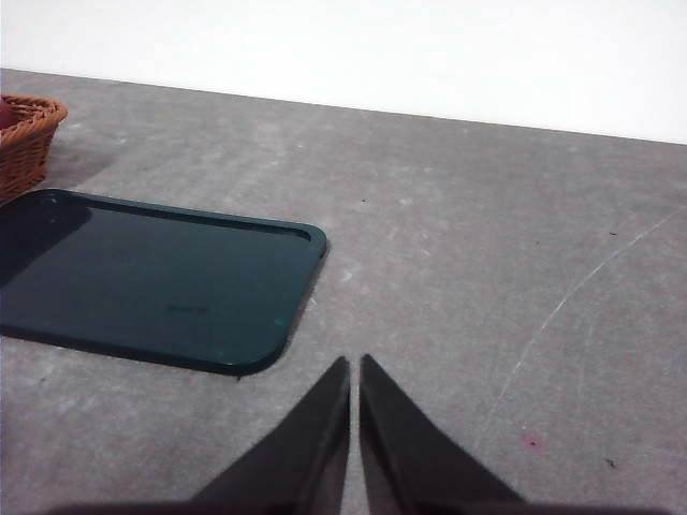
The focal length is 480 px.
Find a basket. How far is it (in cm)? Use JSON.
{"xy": [25, 142], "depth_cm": 41.1}
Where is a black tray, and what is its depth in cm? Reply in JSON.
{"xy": [189, 289], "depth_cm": 32.8}
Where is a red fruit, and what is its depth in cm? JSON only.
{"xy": [8, 118], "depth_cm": 42.3}
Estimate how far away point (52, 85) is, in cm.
73.0
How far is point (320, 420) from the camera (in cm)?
8.8
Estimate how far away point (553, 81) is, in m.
0.65
